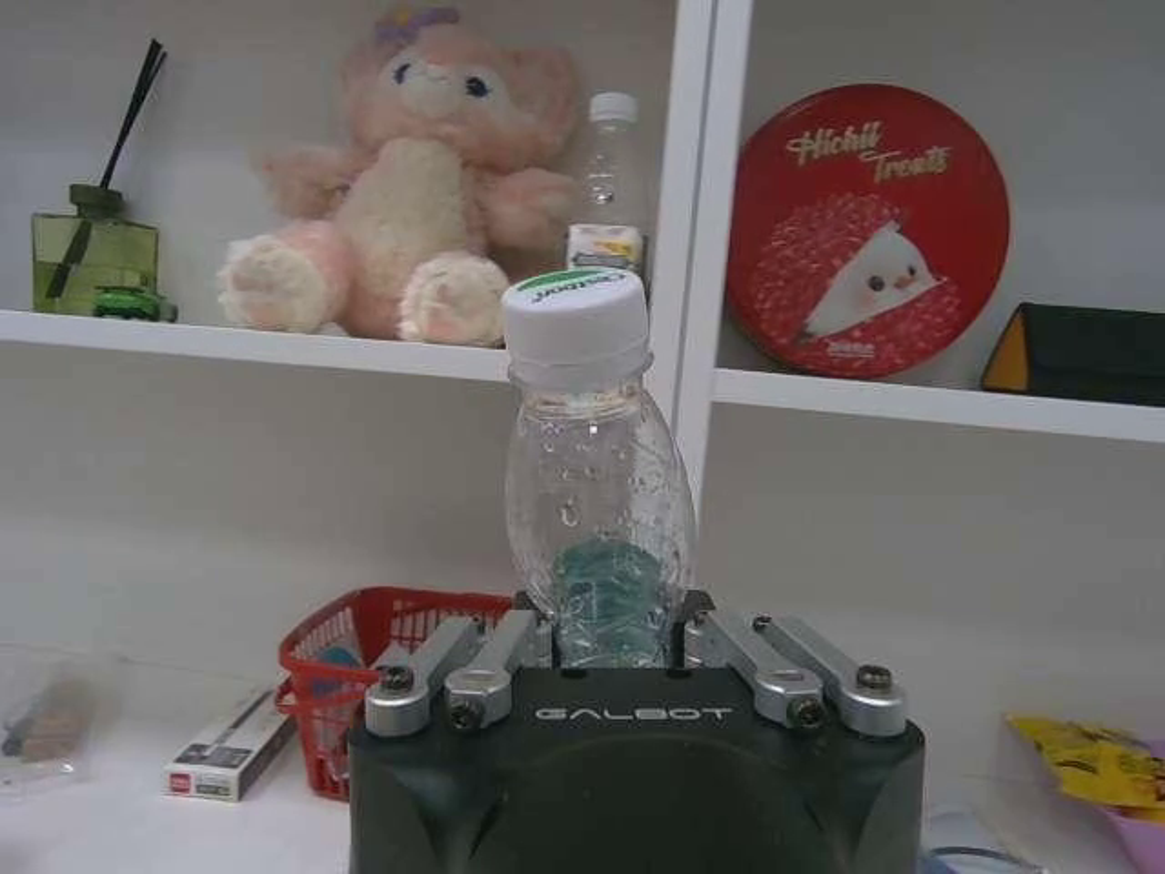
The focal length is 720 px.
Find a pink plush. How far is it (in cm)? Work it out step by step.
Position in the image: (459, 119)
Endpoints: (297, 149), (555, 245)
Apparent size = √((555 - 297)² + (245 - 149)²) = 275 px
True size ≈ 21.4 cm
Distance from the camera = focal length · true size / apparent size = 720 · 21.4 / 275 = 56.0 cm
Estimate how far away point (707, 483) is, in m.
0.637
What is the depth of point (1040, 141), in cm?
58.0
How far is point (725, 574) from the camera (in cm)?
65.2
